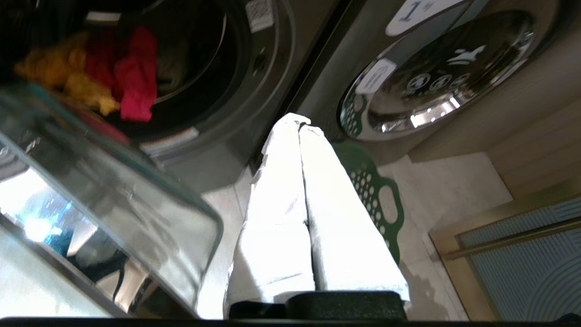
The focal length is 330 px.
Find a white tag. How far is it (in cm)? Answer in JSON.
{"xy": [382, 68], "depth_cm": 64.5}
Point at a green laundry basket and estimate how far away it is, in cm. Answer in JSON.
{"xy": [369, 182], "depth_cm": 93.2}
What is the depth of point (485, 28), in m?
0.650
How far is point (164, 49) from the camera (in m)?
0.798
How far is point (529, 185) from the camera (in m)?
1.389
